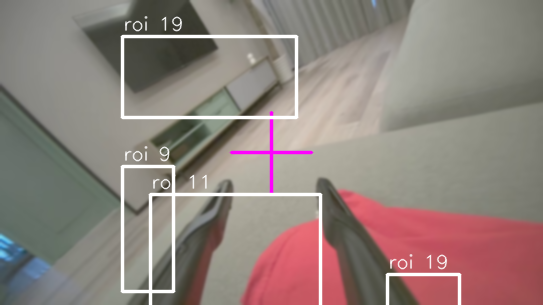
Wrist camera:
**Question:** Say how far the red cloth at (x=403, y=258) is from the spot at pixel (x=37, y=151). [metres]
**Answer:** 2.88 m

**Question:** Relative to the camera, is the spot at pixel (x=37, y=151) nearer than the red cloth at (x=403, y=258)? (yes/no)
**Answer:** no

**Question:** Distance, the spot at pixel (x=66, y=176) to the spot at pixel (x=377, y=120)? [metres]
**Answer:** 2.78 m

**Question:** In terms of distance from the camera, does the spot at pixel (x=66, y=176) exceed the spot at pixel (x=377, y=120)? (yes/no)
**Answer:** yes

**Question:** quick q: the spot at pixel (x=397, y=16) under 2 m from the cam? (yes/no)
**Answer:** no

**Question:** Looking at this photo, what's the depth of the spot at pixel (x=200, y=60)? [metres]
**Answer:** 2.46 m

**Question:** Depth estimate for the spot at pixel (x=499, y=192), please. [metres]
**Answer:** 0.15 m

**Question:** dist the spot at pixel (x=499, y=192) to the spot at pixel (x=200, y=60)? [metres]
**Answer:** 2.84 m

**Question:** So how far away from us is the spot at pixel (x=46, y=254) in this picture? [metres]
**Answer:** 1.89 m

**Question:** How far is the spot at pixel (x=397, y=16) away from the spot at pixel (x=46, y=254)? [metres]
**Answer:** 4.80 m

